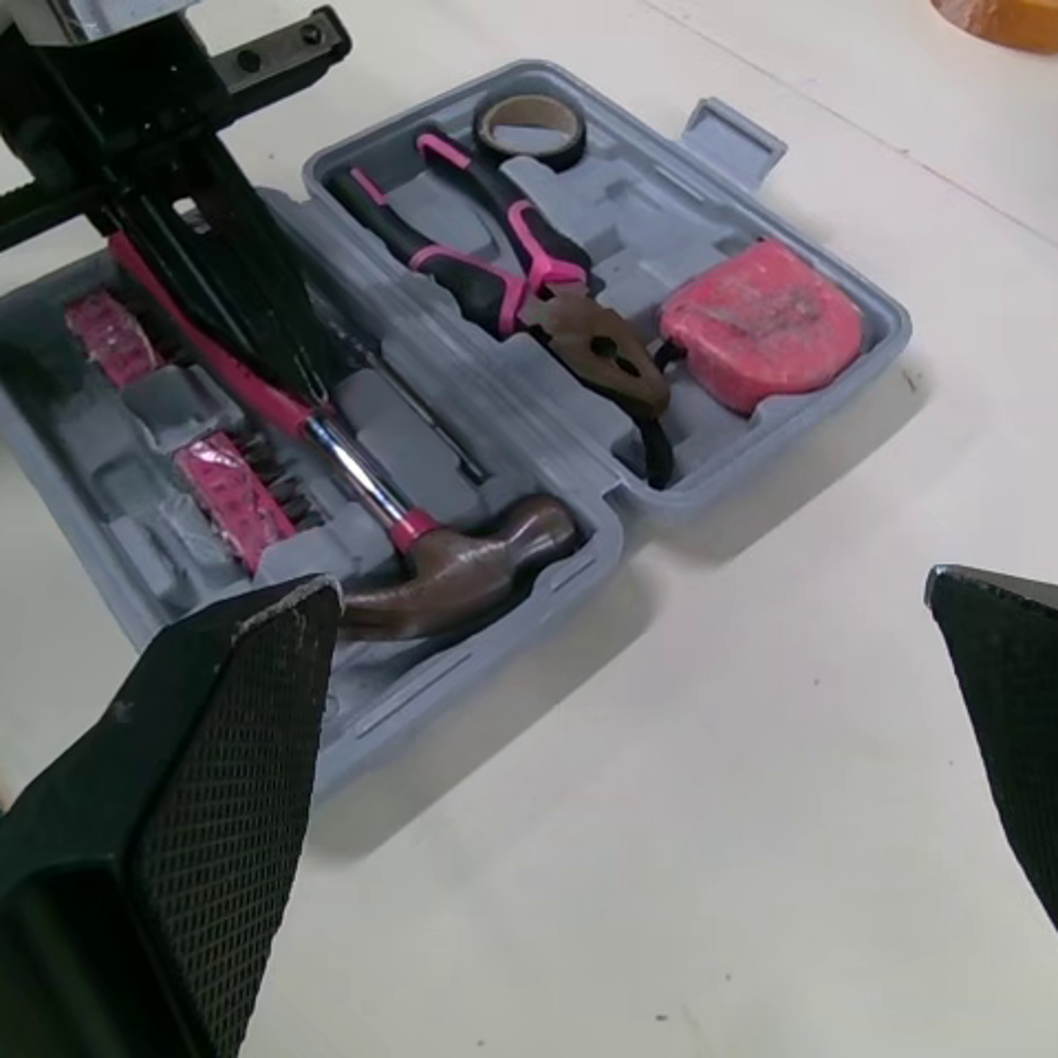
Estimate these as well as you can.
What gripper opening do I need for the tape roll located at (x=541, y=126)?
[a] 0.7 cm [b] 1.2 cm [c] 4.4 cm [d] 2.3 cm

c

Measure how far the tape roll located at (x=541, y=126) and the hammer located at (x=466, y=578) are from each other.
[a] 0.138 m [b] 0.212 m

b

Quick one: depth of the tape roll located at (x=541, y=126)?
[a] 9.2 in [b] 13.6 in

b

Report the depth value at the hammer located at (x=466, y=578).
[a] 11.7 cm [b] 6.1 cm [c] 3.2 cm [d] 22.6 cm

d

